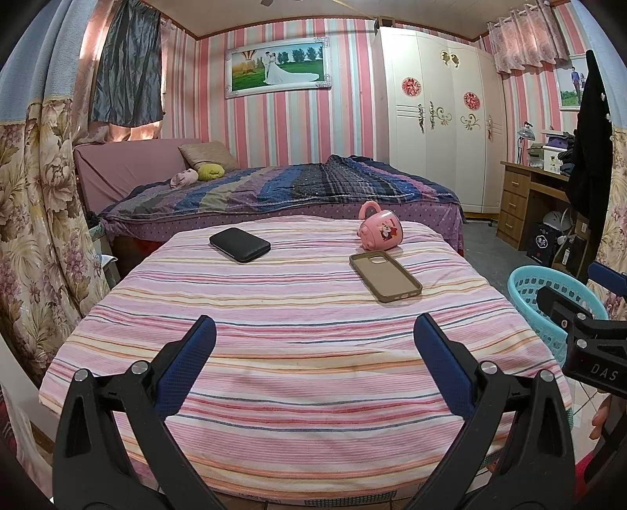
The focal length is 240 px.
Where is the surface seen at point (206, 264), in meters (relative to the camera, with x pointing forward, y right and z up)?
(0.453, -0.214, -0.029)

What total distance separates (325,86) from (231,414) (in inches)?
122.20

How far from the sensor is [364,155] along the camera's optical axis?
278.5 centimetres

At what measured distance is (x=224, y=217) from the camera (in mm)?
1058

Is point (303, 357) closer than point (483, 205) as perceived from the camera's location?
Yes

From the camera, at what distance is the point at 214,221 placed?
1072mm

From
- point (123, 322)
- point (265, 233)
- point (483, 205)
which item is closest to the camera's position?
point (123, 322)

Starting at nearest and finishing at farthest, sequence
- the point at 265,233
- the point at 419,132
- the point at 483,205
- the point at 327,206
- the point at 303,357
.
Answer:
the point at 303,357 < the point at 265,233 < the point at 327,206 < the point at 419,132 < the point at 483,205

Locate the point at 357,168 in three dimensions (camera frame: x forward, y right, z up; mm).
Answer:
(1874, 362, 658)

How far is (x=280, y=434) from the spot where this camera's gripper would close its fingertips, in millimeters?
123

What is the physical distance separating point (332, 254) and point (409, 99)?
2305 mm

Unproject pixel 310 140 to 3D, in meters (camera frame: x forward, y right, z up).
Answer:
(2.740, -0.029, 1.326)

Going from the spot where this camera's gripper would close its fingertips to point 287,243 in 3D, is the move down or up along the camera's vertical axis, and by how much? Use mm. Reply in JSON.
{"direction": "up", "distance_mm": 49}

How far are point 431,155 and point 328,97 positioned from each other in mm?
1403

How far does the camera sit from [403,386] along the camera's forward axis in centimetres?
19.4

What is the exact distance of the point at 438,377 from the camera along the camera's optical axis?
7.7 cm

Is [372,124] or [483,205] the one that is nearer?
[483,205]

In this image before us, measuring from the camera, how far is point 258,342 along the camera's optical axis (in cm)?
26.3

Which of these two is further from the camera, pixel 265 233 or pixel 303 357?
pixel 265 233

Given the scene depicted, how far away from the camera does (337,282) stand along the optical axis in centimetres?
38.0

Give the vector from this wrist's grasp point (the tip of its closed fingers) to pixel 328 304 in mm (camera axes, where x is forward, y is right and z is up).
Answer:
(199, 21, -41)

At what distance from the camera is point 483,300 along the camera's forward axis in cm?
29.4

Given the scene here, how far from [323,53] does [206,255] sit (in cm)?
301.7

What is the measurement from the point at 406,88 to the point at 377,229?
2.289 meters

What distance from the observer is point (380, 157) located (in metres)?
2.680

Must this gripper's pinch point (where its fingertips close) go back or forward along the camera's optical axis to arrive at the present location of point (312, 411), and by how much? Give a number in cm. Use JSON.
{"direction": "forward", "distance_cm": 4.7}

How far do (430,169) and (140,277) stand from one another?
100.53 inches
